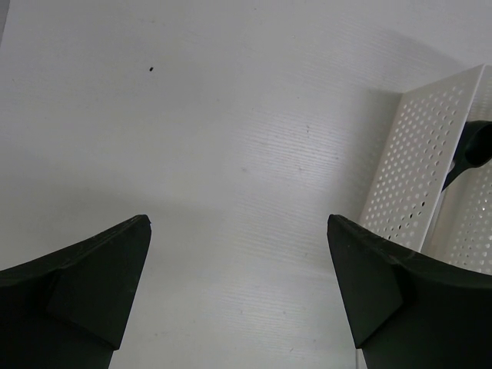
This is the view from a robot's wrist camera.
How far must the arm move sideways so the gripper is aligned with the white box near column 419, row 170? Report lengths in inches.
For the white box near column 419, row 170: 6.4in to the right.

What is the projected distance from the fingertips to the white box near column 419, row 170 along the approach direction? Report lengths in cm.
It's 10.2cm.

